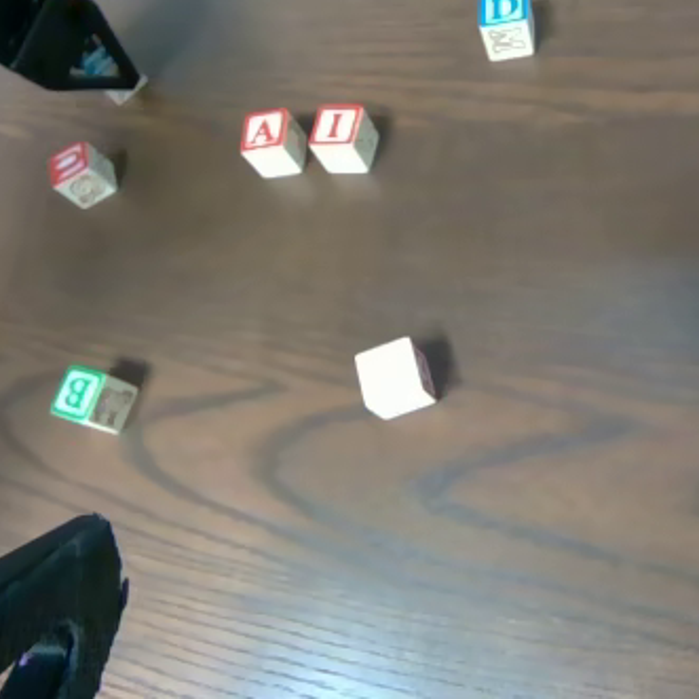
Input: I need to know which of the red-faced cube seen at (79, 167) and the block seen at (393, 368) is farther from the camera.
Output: the red-faced cube
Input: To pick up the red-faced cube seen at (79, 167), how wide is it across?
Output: approximately 4 centimeters
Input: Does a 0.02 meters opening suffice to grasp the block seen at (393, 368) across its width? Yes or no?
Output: no
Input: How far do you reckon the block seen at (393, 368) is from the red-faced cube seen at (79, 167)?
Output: approximately 29 centimeters
